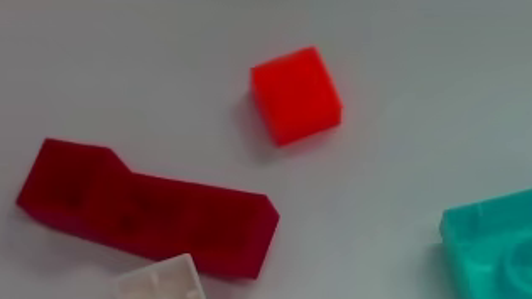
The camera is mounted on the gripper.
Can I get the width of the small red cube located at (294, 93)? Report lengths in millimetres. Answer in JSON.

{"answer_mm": 16}

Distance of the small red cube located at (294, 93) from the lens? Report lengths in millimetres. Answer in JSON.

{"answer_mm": 220}

